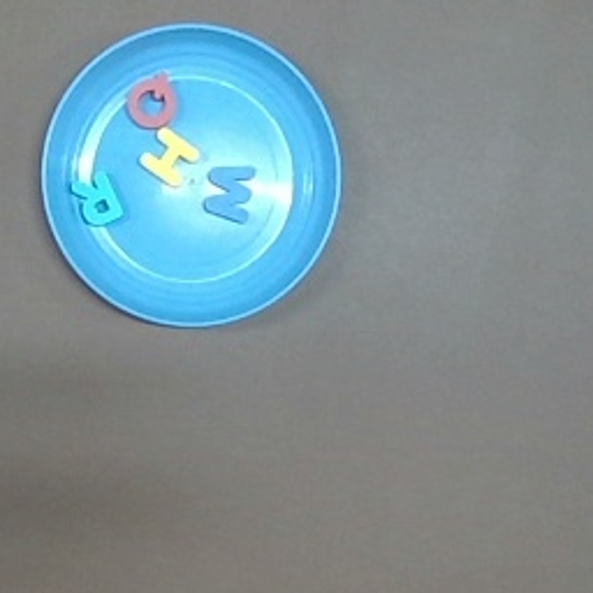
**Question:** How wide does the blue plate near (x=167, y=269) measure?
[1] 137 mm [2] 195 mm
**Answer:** 2

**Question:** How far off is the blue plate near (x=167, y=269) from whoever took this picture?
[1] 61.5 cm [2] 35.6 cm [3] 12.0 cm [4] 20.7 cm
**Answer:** 1

